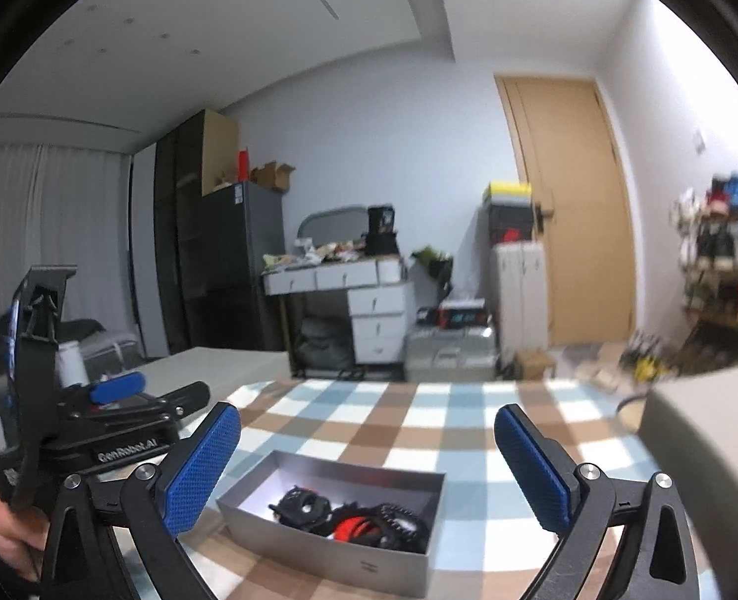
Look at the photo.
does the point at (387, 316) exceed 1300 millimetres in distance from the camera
yes
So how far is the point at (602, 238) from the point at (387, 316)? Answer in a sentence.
The vector from the point at (602, 238) to the point at (387, 316) has a length of 168.4 centimetres.
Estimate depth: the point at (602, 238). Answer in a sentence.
The distance from the camera to the point at (602, 238) is 170.9 centimetres.
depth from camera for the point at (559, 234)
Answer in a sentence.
The camera is separated from the point at (559, 234) by 182.2 centimetres.
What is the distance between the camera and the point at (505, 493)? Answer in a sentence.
The distance between the lens and the point at (505, 493) is 24.9 centimetres.
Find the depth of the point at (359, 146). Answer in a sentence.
The point at (359, 146) appears at a camera distance of 215.3 centimetres.
